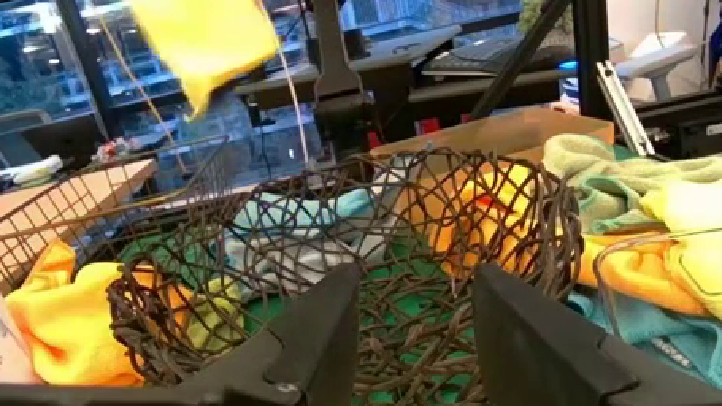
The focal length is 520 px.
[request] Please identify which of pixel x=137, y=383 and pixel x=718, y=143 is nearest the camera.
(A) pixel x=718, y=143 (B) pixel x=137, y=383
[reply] (B) pixel x=137, y=383
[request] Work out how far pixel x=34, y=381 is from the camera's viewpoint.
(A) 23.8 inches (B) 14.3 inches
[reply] (B) 14.3 inches
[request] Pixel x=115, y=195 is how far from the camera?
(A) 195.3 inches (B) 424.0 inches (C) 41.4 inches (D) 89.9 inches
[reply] (C) 41.4 inches
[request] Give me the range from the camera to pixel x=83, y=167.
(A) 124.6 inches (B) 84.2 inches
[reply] (B) 84.2 inches
